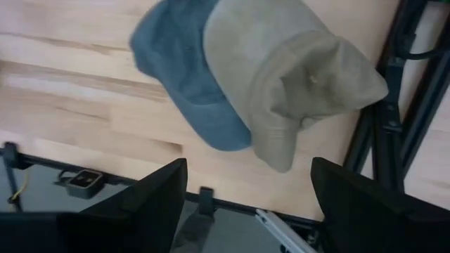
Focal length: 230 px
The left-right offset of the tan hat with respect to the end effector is 2.5 inches to the right.
